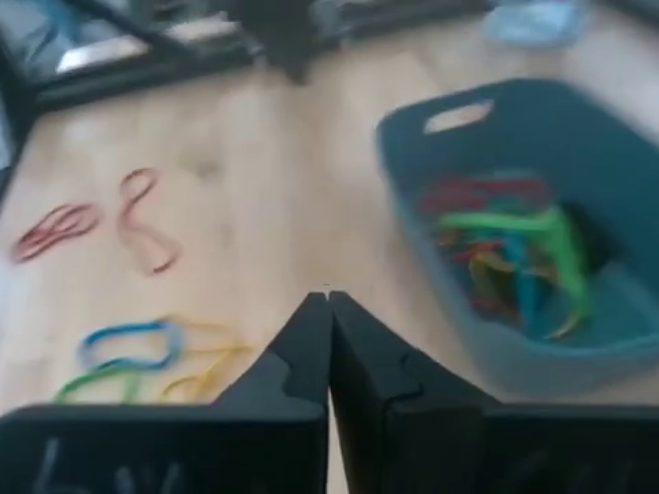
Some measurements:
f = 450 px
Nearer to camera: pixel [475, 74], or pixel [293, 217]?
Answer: Pixel [293, 217]
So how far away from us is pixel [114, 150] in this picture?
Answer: 46.9 cm
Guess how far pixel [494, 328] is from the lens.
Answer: 21.2 cm
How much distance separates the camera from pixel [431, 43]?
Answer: 55.7 cm
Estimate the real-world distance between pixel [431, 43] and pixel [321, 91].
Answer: 15.9 cm
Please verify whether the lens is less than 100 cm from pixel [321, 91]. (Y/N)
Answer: Y
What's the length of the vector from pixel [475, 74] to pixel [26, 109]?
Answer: 54.2 cm
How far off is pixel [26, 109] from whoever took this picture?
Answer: 52.9 cm
